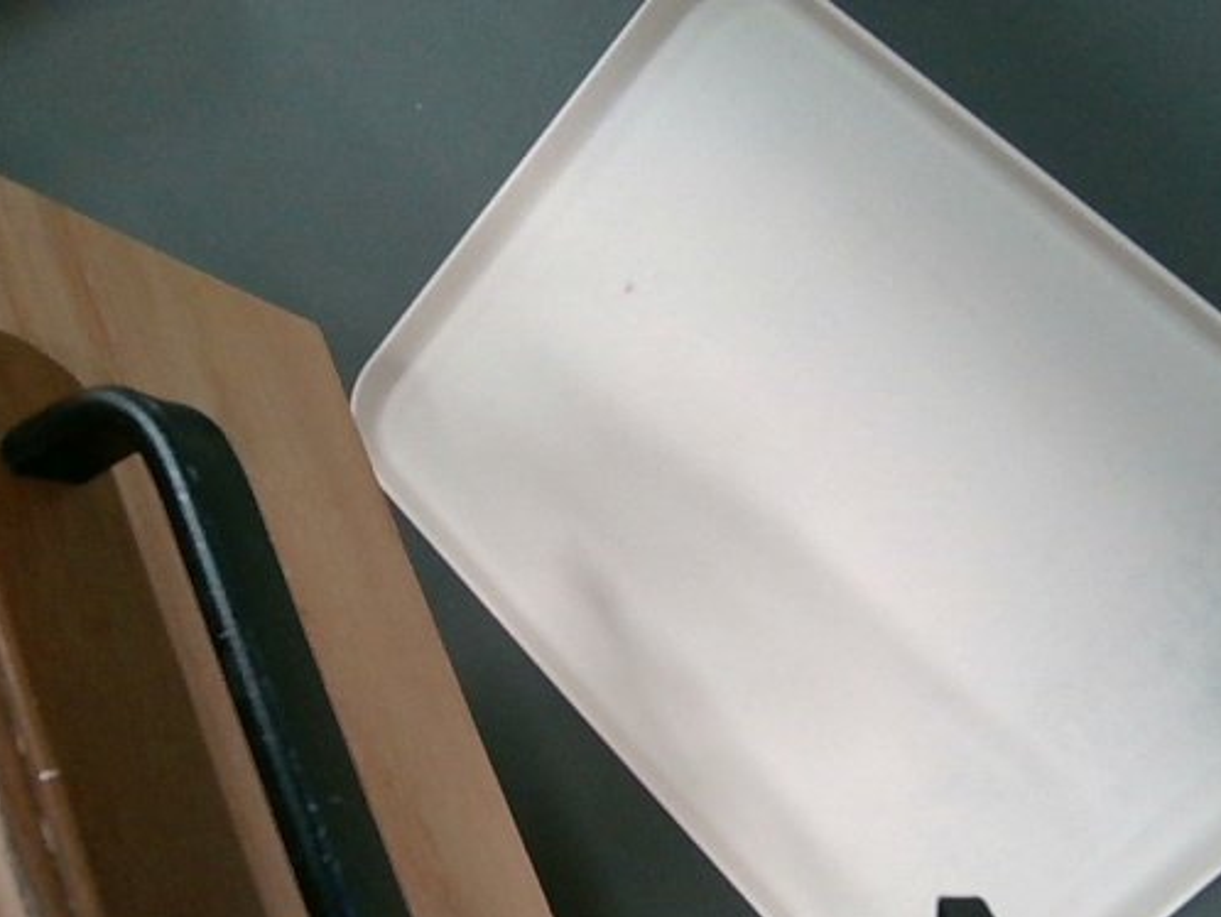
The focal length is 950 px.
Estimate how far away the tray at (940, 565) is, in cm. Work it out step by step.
Physical size ≈ 28.1 cm
Edges: (672, 815), (1131, 243)
Size in the image = √((1131 - 672)² + (815 - 243)²) = 733 px
Distance = focal length × physical size / size in the image = 950 × 28.1 / 733 = 36.4 cm
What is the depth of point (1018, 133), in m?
0.35
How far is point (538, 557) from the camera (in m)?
0.41
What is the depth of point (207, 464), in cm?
13.0
